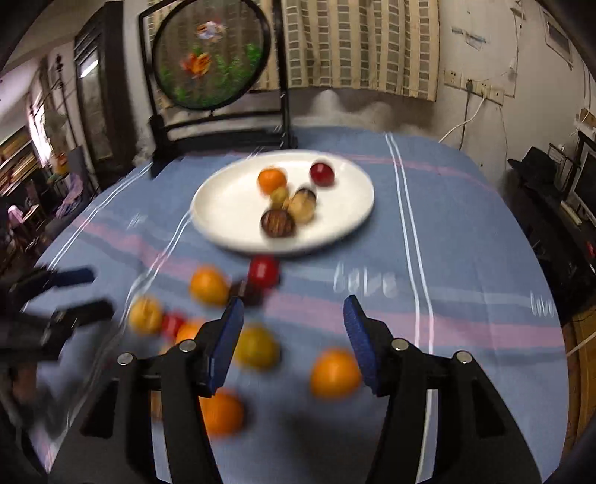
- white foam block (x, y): Can't see any white foam block.
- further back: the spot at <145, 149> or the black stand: The spot at <145, 149>.
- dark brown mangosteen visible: YES.
